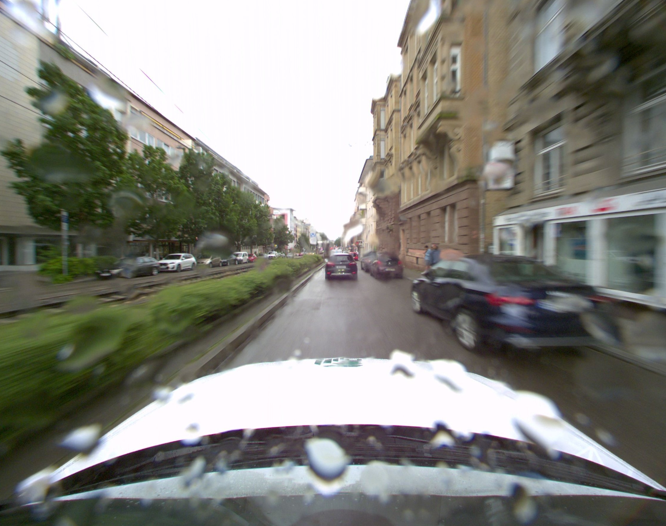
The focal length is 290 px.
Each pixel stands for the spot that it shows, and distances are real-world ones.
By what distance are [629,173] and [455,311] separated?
4825 mm

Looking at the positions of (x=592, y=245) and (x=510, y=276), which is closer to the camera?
(x=510, y=276)

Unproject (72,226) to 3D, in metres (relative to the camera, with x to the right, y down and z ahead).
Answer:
(-16.41, -2.25, 18.13)

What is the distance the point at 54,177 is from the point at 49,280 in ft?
19.0

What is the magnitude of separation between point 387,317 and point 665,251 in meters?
4.96

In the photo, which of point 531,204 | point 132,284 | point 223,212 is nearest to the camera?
point 531,204

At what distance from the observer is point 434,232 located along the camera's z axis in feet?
55.2

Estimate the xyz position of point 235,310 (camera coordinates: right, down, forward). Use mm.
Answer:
(-2051, 982, 6140)

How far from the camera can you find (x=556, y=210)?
6.97m

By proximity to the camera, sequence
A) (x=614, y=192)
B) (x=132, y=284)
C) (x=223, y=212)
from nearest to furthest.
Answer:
1. (x=614, y=192)
2. (x=132, y=284)
3. (x=223, y=212)

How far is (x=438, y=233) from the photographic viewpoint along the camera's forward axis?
16183mm

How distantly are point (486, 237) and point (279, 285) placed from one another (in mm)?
9138

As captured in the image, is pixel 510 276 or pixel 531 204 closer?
pixel 510 276

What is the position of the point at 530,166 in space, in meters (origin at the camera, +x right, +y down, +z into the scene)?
(5.95, -2.86, 8.51)

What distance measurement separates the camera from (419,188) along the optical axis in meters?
20.5

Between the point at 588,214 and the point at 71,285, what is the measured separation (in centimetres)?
2211

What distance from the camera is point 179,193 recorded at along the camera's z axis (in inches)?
1056

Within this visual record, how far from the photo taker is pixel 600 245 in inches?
244

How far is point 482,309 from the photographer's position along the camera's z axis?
4024 millimetres

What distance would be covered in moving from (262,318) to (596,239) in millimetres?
7290

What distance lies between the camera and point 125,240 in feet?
93.3

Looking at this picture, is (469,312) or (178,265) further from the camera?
(178,265)

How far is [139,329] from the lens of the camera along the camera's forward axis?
10.6ft
